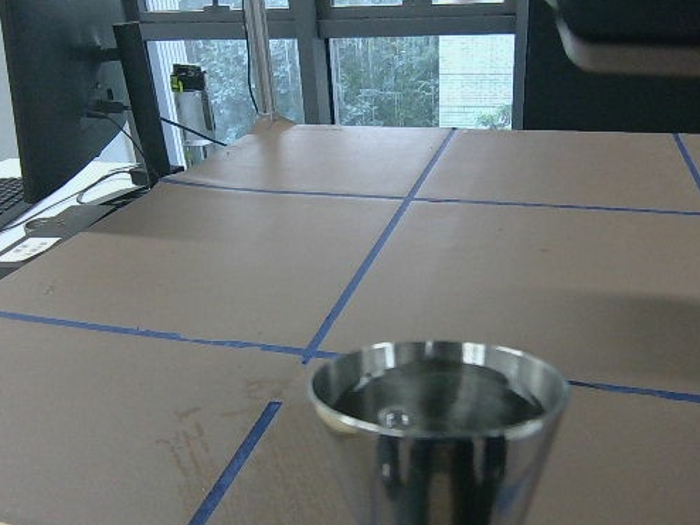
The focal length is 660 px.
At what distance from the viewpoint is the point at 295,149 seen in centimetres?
119.9

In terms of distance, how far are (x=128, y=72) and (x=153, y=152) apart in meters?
0.134

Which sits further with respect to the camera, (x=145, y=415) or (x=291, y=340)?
(x=291, y=340)

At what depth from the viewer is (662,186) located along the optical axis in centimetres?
92.3

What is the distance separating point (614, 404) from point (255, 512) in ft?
0.909

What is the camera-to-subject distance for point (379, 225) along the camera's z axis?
849mm

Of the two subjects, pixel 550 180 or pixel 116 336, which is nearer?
pixel 116 336

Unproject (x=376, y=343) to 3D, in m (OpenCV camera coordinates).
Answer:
(0.024, 0.073, 0.598)

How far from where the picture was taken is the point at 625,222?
81.0cm

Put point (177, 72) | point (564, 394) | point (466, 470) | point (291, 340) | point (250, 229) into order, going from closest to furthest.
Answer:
point (466, 470), point (564, 394), point (291, 340), point (250, 229), point (177, 72)

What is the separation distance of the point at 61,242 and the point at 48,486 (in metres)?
0.554

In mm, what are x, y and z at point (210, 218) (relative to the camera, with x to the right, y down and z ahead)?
(-189, -60, 905)

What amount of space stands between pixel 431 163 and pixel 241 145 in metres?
0.384

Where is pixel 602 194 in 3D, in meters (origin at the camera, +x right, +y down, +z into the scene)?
(0.352, -0.095, 0.902)

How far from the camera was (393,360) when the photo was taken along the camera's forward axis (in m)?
0.226

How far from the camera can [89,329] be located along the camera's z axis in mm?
654

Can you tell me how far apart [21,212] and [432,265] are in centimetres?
87.0

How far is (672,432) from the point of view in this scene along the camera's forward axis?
18.24 inches

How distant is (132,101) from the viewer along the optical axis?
109.6 centimetres

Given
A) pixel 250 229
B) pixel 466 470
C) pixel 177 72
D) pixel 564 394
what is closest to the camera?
pixel 466 470

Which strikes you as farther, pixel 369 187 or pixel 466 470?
pixel 369 187

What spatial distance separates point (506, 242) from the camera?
0.779 m

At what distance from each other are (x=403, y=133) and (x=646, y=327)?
76.0cm
